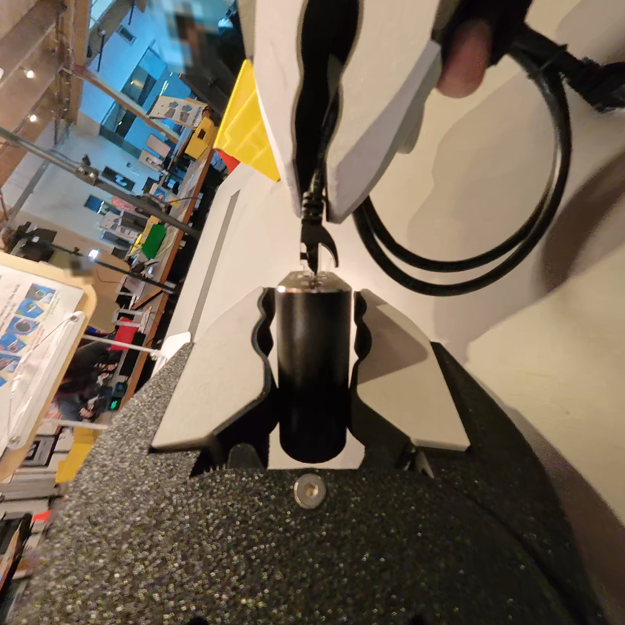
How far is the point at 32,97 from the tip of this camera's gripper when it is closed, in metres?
8.085

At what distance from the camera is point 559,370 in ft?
0.380

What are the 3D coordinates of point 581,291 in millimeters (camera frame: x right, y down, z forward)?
(122, -9, 119)

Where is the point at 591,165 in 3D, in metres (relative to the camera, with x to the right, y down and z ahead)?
(0.142, -0.075, 0.133)

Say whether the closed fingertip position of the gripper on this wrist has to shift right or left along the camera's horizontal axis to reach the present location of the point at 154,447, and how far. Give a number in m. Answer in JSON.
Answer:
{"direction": "left", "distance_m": 0.036}

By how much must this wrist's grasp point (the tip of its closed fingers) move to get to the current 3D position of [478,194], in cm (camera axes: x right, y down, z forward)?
(11.0, -6.7, 2.9)

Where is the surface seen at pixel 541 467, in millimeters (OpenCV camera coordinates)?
(50, 34, 57)

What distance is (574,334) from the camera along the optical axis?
0.116 meters

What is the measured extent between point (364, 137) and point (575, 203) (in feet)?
0.417

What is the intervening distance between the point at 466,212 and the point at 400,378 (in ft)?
0.491

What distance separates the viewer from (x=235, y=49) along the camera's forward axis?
1647 millimetres

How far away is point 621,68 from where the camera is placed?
0.373 feet

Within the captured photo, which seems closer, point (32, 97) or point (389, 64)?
point (389, 64)

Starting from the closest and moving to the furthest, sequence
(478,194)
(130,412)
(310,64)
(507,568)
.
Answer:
(507,568) < (130,412) < (310,64) < (478,194)

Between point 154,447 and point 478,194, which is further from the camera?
point 478,194

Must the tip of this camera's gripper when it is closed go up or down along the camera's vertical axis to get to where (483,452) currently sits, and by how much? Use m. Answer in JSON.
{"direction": "down", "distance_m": 0.042}

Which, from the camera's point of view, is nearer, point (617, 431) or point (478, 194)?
point (617, 431)

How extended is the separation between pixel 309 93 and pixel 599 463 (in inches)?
6.84

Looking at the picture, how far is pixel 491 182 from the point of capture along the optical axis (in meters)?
0.169

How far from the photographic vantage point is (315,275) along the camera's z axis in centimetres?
9.4

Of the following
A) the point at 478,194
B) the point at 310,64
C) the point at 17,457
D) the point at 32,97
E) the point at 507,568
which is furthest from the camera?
the point at 32,97

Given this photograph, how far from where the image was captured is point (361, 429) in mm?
72

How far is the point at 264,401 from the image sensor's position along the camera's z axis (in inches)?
2.80

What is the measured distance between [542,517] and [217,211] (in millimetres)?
744

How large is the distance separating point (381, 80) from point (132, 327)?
1.981 m

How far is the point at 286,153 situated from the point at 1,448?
58.7cm

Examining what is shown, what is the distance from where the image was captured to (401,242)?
0.204 m
